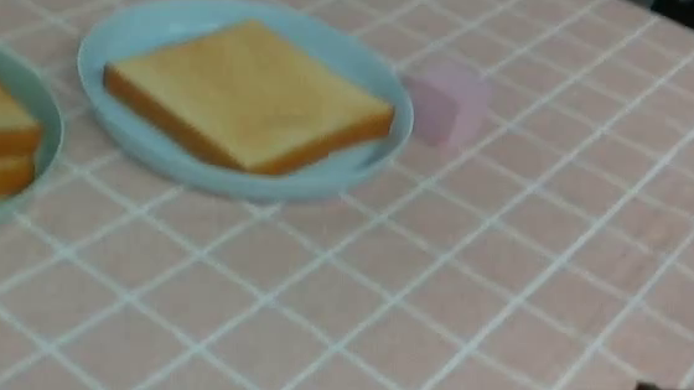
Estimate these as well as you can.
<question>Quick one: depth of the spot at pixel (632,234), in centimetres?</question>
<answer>71.3</answer>
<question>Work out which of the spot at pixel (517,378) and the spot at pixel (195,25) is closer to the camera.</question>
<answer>spot at pixel (517,378)</answer>
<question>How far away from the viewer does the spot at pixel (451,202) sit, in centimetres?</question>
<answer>69.3</answer>
